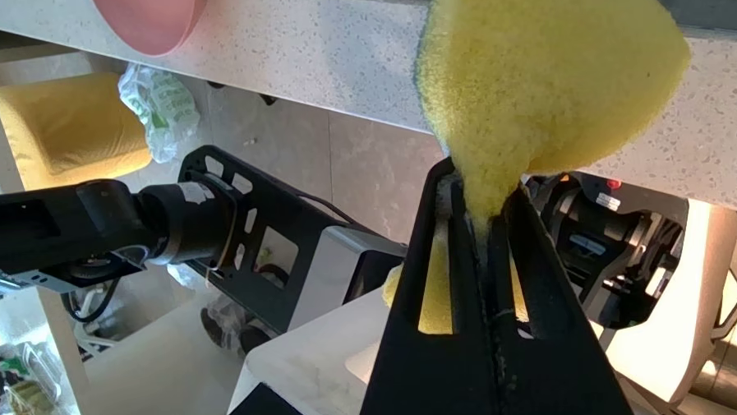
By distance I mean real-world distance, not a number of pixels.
Q1. Can you measure point x=145, y=368 to point x=215, y=136?
A1. approximately 0.85 m

Q2. For this photo, is point x=332, y=139 or point x=139, y=100 closer to the camera?
A2. point x=332, y=139

Q3. Find which of point x=48, y=302 and point x=214, y=391 lies farther from the camera.
A3. point x=214, y=391

Q4. From where the camera stands, is point x=215, y=136 or point x=145, y=400 closer?
A4. point x=145, y=400

Q5. 0.95 m — is point x=145, y=368 closer than that to the camera?
A5. no

Q6. distance between point x=145, y=400 and point x=214, y=391?
A6. approximately 0.21 m

